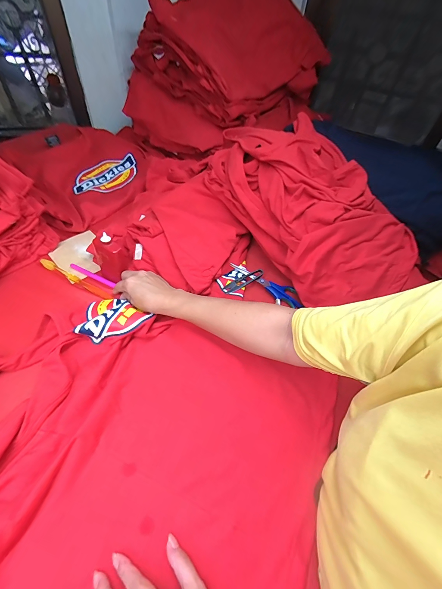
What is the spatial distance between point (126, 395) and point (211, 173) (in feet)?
1.586

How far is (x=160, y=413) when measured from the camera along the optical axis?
0.401 meters

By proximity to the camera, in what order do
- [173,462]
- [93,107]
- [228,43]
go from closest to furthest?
[173,462]
[228,43]
[93,107]

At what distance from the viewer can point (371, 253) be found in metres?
0.516

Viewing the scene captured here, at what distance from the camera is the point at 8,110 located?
1.079 metres

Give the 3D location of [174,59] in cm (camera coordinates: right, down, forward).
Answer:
(-12.6, -64.1, 71.0)

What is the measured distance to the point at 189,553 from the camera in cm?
30.8

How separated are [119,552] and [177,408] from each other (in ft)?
0.553

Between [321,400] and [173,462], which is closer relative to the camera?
[173,462]

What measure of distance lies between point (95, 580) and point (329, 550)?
0.829ft

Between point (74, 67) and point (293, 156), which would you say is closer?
point (293, 156)

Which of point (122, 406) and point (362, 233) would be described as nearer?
point (122, 406)

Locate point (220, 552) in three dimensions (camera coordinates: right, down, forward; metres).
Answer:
(-0.001, 0.310, 0.313)

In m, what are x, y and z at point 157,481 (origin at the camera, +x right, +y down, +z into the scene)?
(-0.086, 0.250, 0.349)

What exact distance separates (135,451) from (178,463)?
63 millimetres

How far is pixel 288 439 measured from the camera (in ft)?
1.332

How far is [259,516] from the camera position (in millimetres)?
343

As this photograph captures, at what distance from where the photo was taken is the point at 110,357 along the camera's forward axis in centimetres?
42.9

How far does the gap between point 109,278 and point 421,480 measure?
1.762ft

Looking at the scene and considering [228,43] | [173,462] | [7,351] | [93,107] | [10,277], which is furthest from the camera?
[93,107]

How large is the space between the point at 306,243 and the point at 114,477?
48.3cm

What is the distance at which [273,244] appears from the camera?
56.3 cm

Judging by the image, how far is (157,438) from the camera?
0.379 metres
